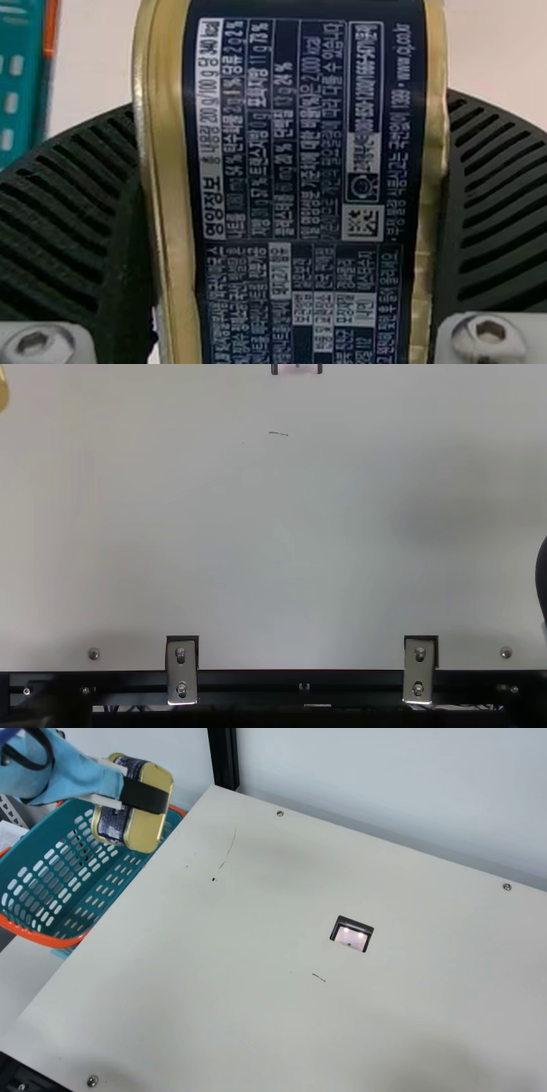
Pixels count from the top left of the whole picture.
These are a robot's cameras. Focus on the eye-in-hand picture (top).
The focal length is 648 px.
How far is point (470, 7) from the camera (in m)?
0.45
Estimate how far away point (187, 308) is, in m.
0.11
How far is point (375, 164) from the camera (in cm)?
10.2
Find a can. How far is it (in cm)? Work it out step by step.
Location: (314, 224)
Endpoints: (149, 206), (441, 196)
Size in the image = √((441 − 149)² + (206 − 196)²) = 292 px
Actual size ≈ 4.6 cm
Distance from the camera = focal length × actual size / size in the image = 648 × 4.6 / 292 = 10.2 cm
